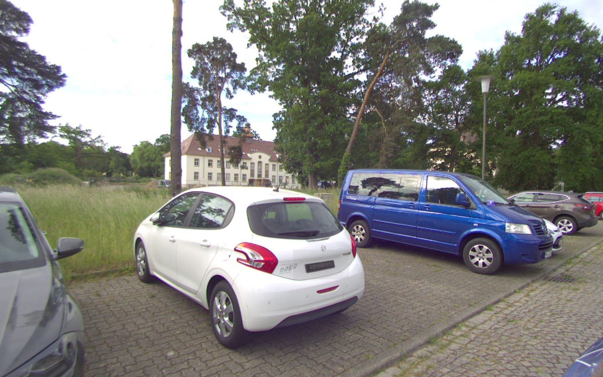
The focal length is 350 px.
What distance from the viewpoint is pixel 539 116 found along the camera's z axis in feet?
146

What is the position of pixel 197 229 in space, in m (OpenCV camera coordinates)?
(-1.16, 0.44, 3.92)

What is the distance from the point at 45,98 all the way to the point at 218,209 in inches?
1764

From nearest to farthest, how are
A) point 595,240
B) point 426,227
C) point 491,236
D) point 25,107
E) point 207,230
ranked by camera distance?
point 207,230 < point 491,236 < point 426,227 < point 595,240 < point 25,107

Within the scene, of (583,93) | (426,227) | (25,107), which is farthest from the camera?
(583,93)

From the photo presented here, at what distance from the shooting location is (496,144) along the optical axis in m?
44.6

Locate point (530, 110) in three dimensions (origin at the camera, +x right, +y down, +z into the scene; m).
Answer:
(30.21, -9.94, 45.40)

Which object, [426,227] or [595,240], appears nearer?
[426,227]

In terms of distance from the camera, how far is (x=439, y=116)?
152 feet

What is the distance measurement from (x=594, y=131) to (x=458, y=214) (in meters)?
49.4

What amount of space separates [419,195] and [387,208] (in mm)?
860

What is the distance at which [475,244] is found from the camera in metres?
6.68

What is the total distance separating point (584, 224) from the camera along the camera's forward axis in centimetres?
1246

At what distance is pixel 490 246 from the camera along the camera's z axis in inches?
255

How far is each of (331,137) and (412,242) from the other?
34634 mm

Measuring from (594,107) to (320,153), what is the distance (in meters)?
35.7

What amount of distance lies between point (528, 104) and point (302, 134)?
3649 centimetres

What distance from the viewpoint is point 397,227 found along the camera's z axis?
312 inches

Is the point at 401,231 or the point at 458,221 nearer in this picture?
the point at 458,221

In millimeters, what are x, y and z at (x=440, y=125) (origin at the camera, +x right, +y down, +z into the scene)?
(16479, -7118, 40804)

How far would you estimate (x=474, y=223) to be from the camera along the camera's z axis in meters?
6.62

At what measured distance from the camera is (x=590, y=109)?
44.4m

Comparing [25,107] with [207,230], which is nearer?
[207,230]
